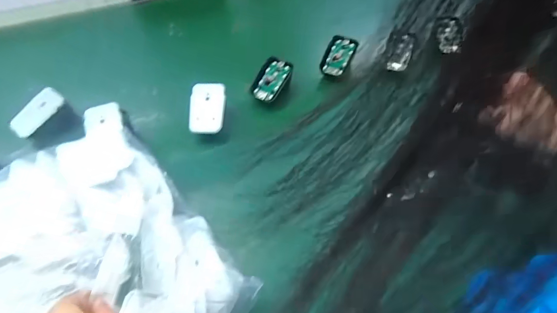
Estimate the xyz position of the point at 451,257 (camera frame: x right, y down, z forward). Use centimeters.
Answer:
(18.5, 10.8, 33.6)

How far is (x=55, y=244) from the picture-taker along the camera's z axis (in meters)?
0.293

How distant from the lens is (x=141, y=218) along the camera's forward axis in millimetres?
318

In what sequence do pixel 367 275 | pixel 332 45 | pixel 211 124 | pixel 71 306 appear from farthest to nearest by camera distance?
pixel 332 45
pixel 211 124
pixel 367 275
pixel 71 306

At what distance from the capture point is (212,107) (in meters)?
0.416

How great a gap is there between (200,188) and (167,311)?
14.6 cm

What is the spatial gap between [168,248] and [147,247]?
0.022 m

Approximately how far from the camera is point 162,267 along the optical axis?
30.3 centimetres

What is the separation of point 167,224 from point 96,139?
0.470ft

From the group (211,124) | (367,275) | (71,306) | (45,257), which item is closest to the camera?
(71,306)

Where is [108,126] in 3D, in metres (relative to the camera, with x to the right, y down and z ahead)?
(-0.206, -0.037, 0.387)

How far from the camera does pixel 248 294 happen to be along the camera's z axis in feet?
0.928

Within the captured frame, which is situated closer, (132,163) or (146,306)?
(146,306)

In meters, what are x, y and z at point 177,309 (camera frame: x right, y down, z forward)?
(-0.089, 0.135, 0.282)

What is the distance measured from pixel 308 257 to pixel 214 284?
0.369 feet

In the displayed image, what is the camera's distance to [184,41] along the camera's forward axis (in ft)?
1.901

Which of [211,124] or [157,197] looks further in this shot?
[211,124]

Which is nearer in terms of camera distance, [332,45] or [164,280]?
[164,280]

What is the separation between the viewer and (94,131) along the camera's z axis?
383 millimetres

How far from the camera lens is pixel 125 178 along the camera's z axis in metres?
0.329

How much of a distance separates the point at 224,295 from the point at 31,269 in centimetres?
16.7

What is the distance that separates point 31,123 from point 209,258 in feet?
1.001

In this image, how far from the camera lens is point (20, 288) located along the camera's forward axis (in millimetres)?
266
